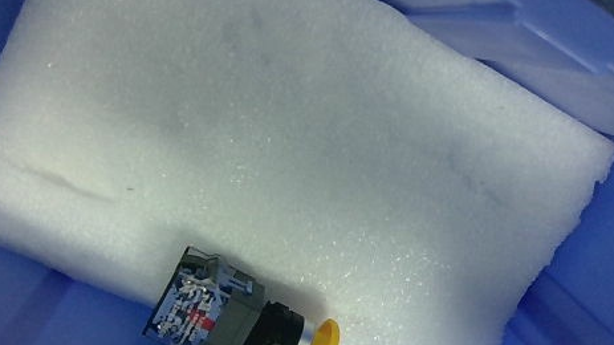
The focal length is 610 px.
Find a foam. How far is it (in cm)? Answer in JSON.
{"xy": [200, 89], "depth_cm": 25.7}
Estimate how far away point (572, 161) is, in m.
0.29
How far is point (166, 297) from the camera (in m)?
0.25
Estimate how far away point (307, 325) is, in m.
0.27
